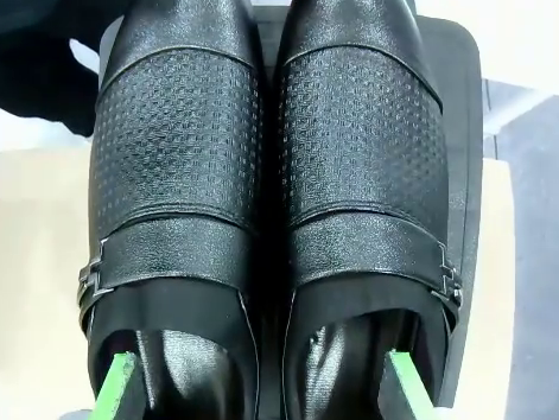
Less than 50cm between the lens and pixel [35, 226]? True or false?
true
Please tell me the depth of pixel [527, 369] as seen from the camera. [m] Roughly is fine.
Somewhere near 1.14m.
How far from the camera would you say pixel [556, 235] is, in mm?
I'd estimate 1198mm.
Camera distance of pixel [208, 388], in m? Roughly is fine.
Estimated at 0.12m.
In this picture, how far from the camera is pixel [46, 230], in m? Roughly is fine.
Estimated at 0.31m.
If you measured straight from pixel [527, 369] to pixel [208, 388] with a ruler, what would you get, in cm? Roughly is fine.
Roughly 138cm.
